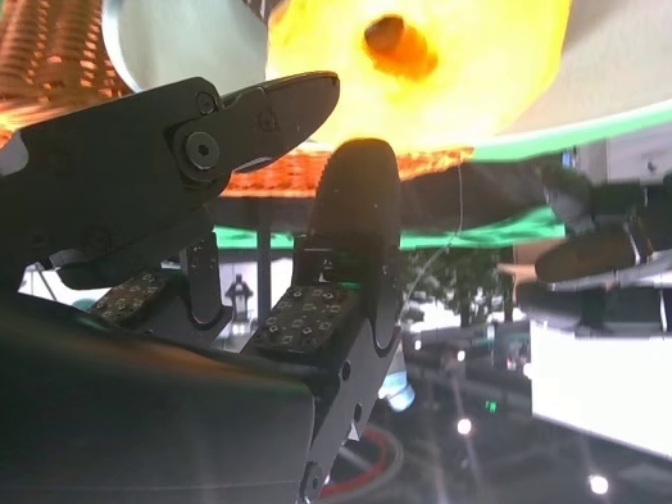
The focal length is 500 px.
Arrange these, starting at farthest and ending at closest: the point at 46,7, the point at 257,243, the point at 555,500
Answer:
1. the point at 555,500
2. the point at 257,243
3. the point at 46,7

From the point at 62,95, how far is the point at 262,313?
69.7cm

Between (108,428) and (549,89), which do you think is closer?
(108,428)

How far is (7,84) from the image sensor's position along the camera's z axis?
0.196m

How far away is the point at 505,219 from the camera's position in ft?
3.587

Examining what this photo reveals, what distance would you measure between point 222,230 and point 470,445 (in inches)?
185.52

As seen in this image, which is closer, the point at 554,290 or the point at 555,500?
the point at 554,290

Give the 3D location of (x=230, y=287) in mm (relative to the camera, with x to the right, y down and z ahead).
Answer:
(-312, 106, 1461)

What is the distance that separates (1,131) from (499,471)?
15.723ft

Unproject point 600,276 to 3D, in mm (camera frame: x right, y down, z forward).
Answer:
(112, 10, 214)

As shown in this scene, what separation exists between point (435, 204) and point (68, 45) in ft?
2.905

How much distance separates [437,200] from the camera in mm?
1039

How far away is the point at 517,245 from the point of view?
85.55 inches

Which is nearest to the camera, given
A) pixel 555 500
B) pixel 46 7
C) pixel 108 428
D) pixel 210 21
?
pixel 108 428

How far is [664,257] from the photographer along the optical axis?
0.203 m

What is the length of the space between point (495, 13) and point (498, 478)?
463.4 cm

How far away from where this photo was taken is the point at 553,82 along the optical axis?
8.40 inches

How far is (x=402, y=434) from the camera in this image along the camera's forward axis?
5.507 meters

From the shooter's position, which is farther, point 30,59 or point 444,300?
point 444,300

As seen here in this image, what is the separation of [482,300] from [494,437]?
164.0 centimetres

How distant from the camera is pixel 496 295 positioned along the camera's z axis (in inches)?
165.87

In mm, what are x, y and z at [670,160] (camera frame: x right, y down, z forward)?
(1108, -302, 1676)

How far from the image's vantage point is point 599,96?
0.202 meters
